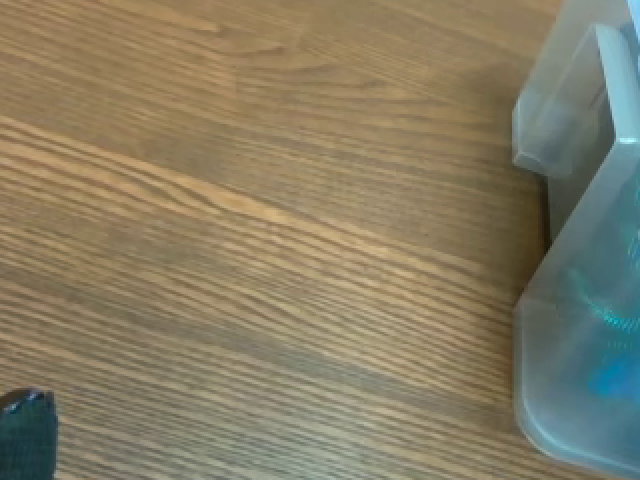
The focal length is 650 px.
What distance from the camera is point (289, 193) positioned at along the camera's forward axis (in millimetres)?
309

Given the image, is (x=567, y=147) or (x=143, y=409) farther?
(x=567, y=147)

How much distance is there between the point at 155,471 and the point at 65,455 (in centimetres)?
2.8

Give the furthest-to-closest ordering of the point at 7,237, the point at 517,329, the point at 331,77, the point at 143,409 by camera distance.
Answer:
the point at 331,77, the point at 517,329, the point at 7,237, the point at 143,409

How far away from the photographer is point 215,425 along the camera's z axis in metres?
0.233

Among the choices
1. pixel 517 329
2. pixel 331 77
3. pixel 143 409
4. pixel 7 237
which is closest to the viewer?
pixel 143 409

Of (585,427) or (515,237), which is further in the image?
(515,237)

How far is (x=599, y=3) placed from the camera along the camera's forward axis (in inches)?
11.57

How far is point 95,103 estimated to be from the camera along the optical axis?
313mm

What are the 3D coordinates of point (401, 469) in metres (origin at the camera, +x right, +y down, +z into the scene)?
(0.030, 0.083, 0.239)

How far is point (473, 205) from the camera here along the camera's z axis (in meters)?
0.337

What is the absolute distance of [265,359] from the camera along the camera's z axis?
25.3 centimetres

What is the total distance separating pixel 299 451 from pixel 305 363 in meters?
0.035

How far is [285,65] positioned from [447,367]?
0.644 ft

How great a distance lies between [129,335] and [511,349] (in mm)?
160

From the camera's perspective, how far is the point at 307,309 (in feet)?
0.890

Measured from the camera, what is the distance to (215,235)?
28.3 cm

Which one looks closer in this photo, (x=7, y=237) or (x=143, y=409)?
(x=143, y=409)

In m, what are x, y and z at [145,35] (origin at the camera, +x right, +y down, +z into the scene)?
(-0.094, -0.111, 0.353)

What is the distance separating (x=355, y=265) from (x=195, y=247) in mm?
70

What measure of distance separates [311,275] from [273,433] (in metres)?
0.072

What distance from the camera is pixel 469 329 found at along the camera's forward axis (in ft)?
0.937

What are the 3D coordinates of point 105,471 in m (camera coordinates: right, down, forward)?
(-0.067, 0.073, 0.215)
